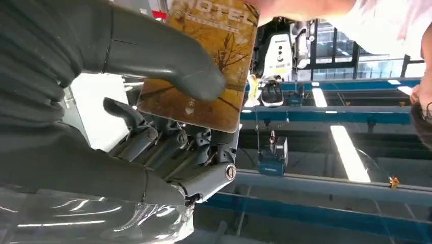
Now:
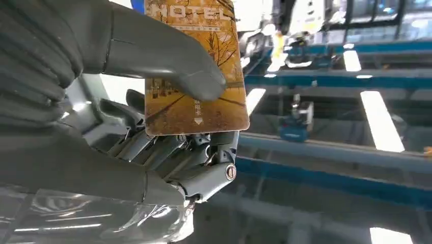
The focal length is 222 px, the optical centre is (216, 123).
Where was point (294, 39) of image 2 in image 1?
[267, 82]
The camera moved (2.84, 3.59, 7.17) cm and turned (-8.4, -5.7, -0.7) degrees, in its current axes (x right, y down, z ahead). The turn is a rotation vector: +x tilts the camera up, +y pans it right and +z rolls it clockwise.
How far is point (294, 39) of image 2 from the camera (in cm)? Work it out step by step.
In image 1: (267, 82)
Lens distortion: small
Corrected for the turn = (267, 82) rotated by (8.4, 5.7, 0.7) degrees = (294, 46)
Parallax in y = 46 − 39 = 7 px, too small to triangulate
Depth by eye ≈ 187.3 cm
